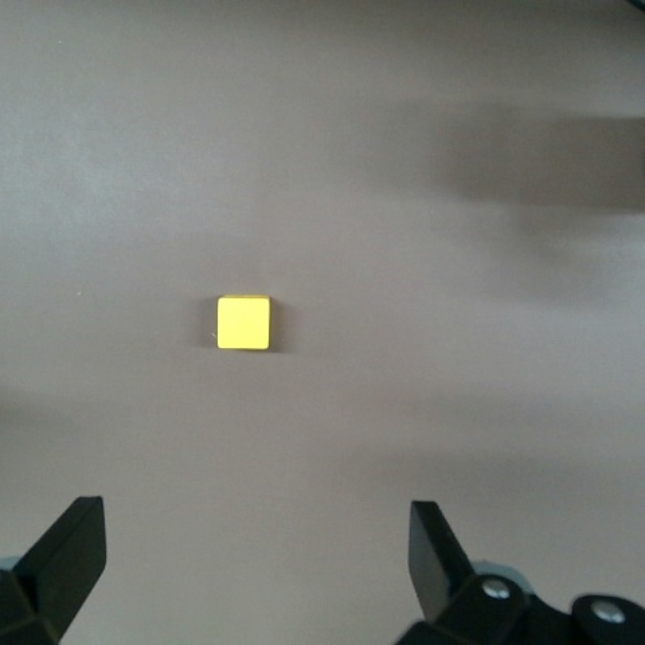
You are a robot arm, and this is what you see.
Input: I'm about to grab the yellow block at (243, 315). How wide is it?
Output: roughly 4.9 cm
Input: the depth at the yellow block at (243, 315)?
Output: roughly 49.9 cm
